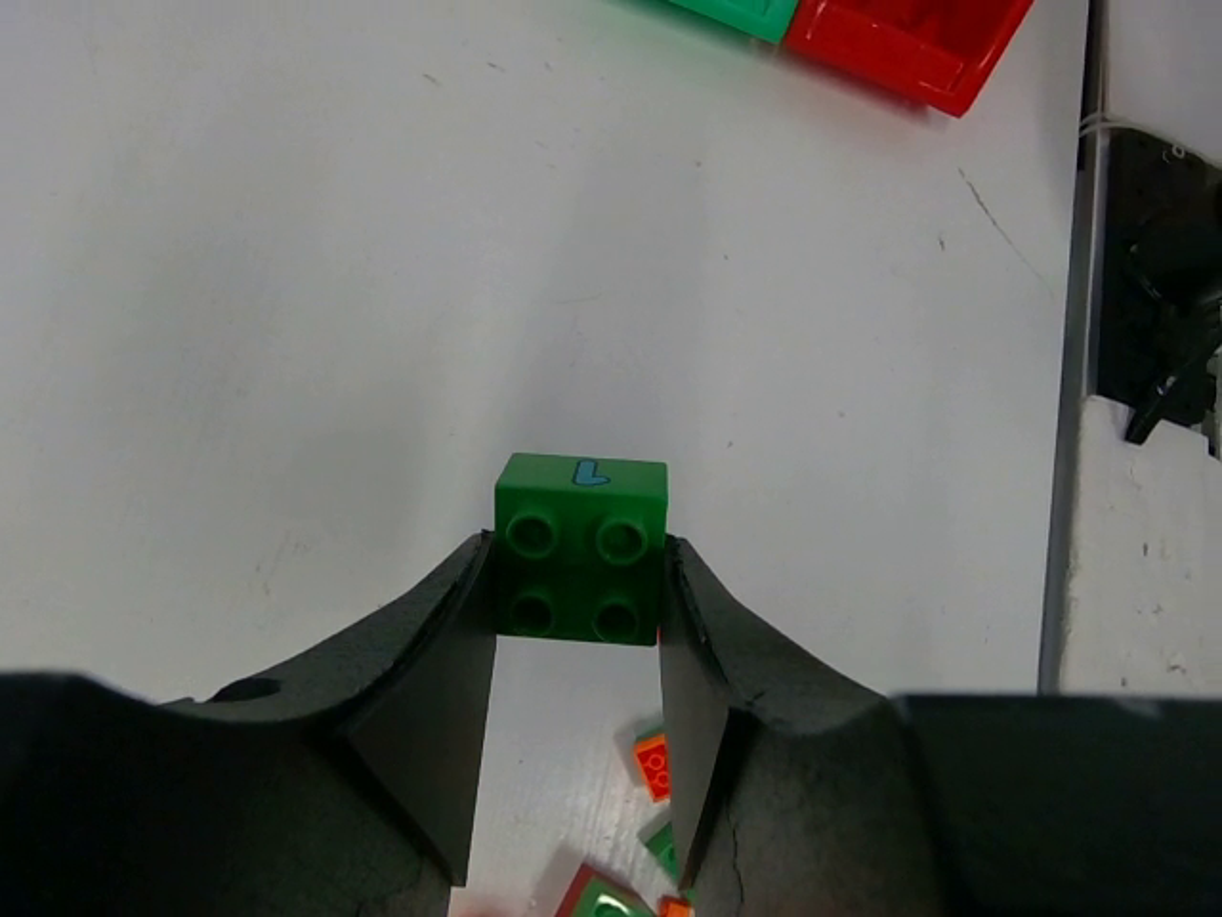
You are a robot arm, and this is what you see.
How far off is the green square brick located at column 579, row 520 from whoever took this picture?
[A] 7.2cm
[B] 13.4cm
B
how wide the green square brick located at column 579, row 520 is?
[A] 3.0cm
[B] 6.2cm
A
